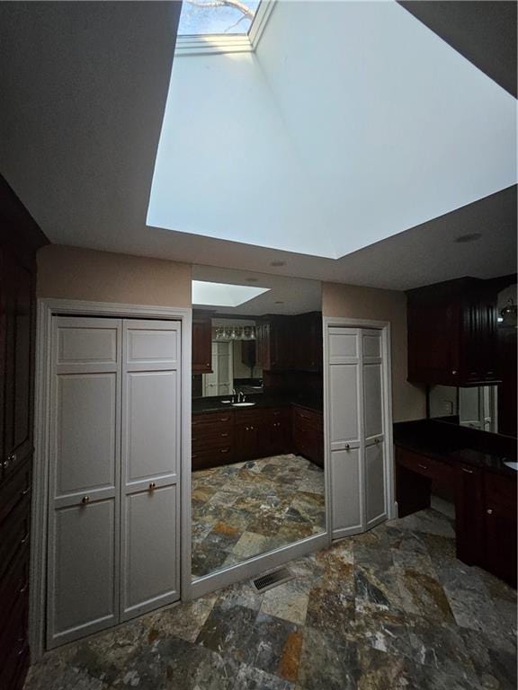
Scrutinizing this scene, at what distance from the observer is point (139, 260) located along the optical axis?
6.38 ft

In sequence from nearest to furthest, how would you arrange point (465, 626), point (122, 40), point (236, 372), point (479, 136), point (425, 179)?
1. point (122, 40)
2. point (479, 136)
3. point (425, 179)
4. point (465, 626)
5. point (236, 372)

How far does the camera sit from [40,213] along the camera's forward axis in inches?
53.6

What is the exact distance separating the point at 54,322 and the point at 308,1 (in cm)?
200

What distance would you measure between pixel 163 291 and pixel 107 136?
1.17m

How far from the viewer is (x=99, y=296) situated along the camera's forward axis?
5.96ft

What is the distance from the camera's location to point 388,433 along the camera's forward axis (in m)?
2.95

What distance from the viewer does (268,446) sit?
4.51 metres

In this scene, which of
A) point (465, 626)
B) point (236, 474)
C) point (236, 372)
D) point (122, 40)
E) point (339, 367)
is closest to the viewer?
point (122, 40)

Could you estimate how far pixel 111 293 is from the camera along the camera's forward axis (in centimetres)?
185

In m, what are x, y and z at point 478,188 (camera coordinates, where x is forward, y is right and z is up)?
(1.23, 0.95, 0.68)

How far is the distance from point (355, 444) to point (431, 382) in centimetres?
100

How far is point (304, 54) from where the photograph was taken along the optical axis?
50.5 inches

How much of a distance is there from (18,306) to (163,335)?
32.2 inches

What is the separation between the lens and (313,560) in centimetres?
235

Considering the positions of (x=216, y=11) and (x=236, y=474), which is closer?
(x=216, y=11)

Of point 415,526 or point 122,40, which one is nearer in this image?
point 122,40

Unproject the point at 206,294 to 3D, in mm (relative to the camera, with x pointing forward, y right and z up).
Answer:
(3764, -699, 675)

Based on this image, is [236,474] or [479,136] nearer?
[479,136]

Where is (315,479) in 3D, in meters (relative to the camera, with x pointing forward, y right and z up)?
(3.75, 0.75, -1.78)

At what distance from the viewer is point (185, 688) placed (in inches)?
56.6

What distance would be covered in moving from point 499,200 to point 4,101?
1.80 metres

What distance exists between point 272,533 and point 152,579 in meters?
1.14
